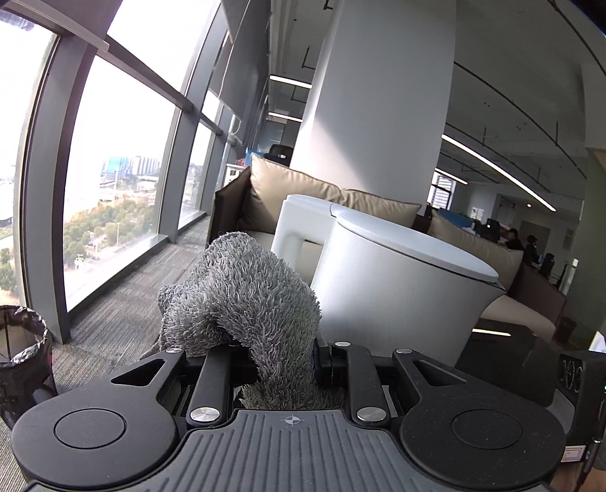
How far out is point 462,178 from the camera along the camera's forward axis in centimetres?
565.2

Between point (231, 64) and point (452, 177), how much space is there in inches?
213.97

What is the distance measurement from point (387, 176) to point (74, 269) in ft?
6.720

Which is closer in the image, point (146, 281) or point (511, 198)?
point (146, 281)

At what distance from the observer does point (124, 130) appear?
4.395 ft

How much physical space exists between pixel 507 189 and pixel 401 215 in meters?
6.450

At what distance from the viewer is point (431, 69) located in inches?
64.32

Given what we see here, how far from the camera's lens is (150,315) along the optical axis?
130.3cm

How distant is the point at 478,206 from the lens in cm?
582.8

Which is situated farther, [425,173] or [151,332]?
[425,173]

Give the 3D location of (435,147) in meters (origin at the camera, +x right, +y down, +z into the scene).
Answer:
(1.090, -0.911, 1.819)

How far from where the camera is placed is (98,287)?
1250 millimetres

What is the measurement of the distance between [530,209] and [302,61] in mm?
6988

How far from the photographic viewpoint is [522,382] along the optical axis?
46.5 cm

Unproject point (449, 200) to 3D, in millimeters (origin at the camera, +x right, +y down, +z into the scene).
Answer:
(3765, -1592, 5906)

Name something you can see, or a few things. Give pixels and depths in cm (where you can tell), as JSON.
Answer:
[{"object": "beige sofa", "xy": [287, 179], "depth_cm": 148.9}, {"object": "bunched grey cloth", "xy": [242, 295]}, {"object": "handle", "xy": [299, 230]}]

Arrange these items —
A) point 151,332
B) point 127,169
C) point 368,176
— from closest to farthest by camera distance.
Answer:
point 151,332
point 127,169
point 368,176

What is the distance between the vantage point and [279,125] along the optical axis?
248.70 inches
